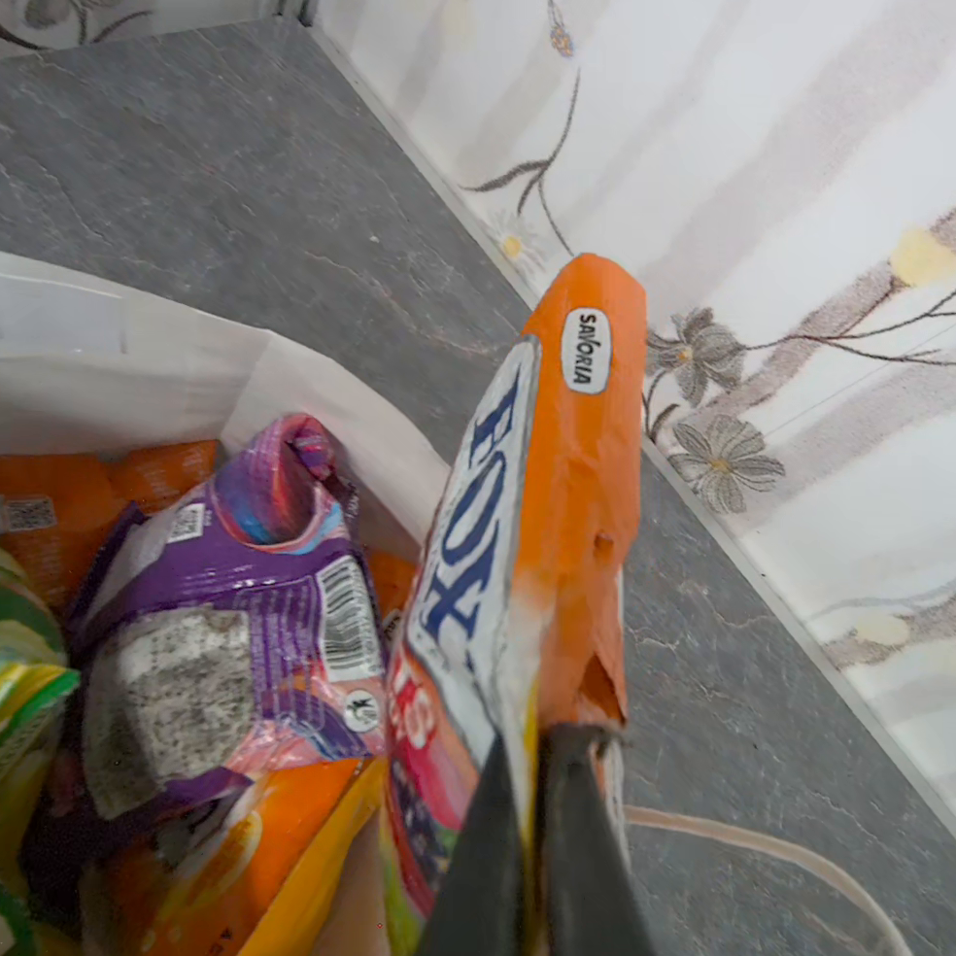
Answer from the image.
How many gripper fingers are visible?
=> Two
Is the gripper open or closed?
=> The gripper is closed on a packet.
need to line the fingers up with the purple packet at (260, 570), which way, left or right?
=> left
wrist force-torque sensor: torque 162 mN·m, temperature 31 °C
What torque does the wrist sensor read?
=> 162 mN·m
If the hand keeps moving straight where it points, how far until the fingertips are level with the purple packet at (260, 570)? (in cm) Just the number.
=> 11.1
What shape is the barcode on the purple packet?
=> Roughly rectangular
